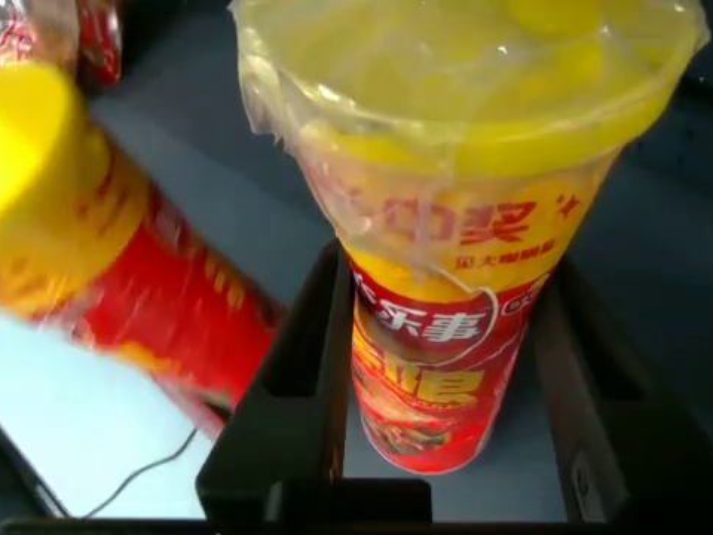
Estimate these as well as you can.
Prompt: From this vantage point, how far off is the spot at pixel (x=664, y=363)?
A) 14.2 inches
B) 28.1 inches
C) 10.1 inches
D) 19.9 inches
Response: C

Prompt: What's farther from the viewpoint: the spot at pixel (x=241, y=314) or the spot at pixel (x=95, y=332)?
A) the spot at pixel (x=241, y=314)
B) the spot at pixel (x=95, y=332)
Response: A

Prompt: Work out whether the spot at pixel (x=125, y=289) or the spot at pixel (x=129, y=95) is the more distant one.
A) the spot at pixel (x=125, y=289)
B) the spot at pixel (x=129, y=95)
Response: B

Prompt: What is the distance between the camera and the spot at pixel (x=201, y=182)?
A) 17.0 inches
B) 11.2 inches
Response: A

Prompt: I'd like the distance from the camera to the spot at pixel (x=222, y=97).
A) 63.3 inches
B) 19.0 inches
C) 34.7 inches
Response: B

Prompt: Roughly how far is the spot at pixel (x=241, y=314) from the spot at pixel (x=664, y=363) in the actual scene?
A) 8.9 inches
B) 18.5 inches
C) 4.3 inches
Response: A

